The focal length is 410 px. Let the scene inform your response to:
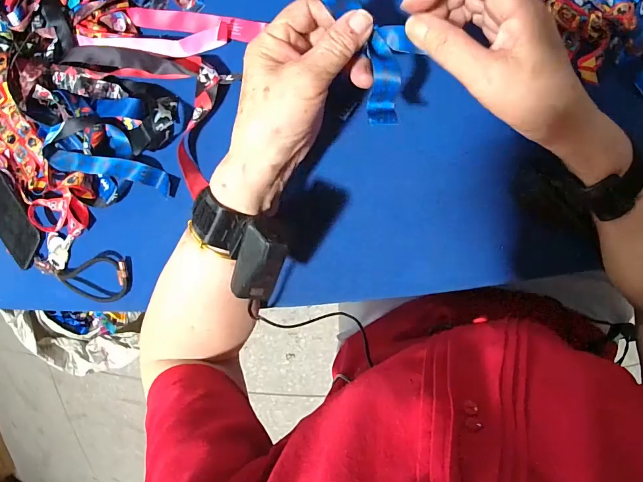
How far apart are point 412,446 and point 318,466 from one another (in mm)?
60

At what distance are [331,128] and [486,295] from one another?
254 mm

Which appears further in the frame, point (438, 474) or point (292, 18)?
point (292, 18)

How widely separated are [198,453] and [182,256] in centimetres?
15.3

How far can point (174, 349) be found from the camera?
33.0cm

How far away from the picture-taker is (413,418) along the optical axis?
9.38 inches

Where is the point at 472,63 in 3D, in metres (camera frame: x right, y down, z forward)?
(0.080, -0.094, 0.190)

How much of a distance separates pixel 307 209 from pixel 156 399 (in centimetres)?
21.7

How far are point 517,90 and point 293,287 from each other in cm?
25.5

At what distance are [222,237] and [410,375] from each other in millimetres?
168

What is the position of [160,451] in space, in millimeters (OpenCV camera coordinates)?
(-126, 164, 265)

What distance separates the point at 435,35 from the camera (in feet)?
0.662

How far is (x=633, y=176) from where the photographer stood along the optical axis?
0.685 ft

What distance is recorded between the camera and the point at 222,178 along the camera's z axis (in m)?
0.277

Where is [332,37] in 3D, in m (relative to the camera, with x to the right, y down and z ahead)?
(0.006, -0.131, 0.238)

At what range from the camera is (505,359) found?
0.263 m

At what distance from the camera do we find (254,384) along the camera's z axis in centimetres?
128.7

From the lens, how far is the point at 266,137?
0.252 meters

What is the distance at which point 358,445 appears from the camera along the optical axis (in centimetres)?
23.2
